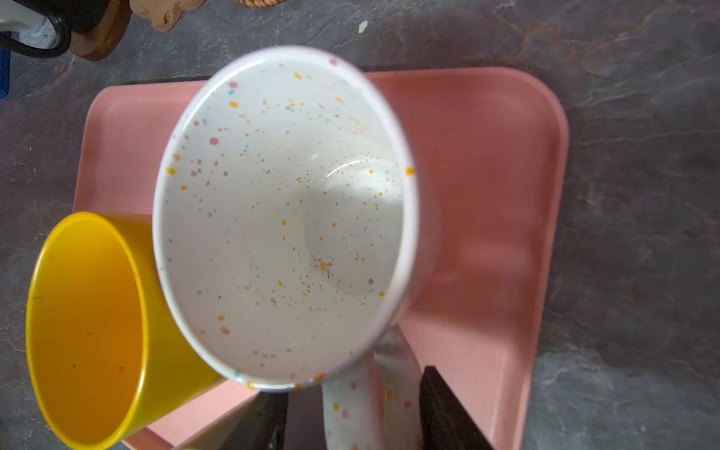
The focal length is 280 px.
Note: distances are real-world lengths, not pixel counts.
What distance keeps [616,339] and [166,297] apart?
0.583 ft

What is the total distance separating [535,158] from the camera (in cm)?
13.7

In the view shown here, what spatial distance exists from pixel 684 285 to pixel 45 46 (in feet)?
1.900

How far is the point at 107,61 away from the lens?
0.277 m

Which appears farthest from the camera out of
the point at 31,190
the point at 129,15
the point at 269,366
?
the point at 31,190

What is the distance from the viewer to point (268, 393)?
78 mm

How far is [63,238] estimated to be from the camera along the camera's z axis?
0.363 feet

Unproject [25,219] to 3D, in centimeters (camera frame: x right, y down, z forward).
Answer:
(-40.1, -0.6, 32.1)

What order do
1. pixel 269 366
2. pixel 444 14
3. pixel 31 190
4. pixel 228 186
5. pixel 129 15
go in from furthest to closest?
pixel 31 190 > pixel 129 15 > pixel 444 14 > pixel 228 186 > pixel 269 366

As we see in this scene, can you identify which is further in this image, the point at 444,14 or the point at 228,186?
the point at 444,14

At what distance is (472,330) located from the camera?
0.473 ft

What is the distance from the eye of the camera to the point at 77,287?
0.406 ft

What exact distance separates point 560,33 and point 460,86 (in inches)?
1.98

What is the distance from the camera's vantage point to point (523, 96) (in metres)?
0.136

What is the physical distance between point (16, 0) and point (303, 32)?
0.874 ft

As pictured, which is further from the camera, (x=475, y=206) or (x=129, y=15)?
(x=129, y=15)

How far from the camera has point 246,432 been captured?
0.066m

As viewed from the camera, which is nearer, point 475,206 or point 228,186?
point 228,186

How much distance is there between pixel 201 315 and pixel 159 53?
269mm

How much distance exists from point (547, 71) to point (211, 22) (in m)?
0.244

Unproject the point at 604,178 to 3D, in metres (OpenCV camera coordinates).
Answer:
(0.110, -0.019, 0.131)

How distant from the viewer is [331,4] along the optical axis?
186mm

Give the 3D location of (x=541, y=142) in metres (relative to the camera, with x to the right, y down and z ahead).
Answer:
(0.084, -0.036, 0.135)
